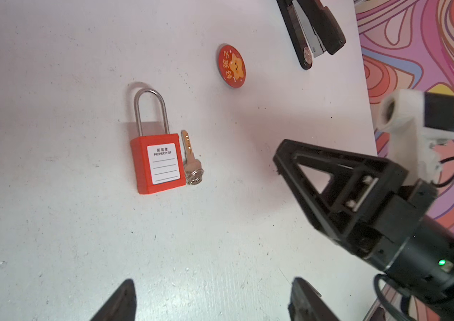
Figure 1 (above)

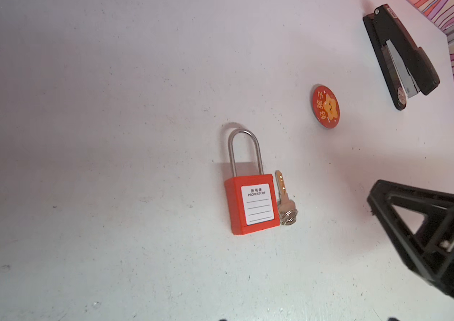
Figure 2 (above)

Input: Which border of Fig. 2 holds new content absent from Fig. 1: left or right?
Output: left
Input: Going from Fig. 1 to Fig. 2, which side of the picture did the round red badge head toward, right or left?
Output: right
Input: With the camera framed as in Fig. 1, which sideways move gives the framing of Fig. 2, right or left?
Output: left
